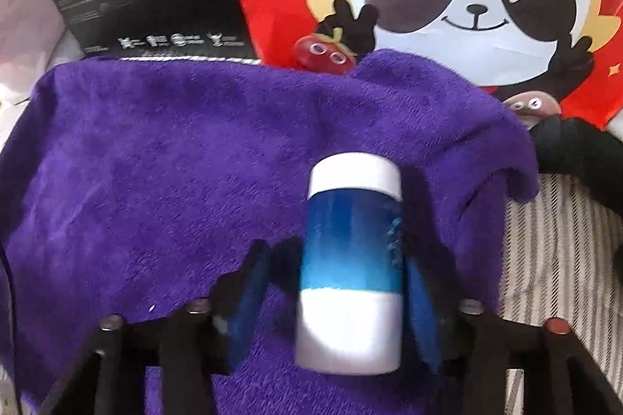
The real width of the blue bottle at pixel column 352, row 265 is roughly 3.3 centimeters.
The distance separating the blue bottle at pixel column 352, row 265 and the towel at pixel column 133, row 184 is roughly 13.3 centimeters.
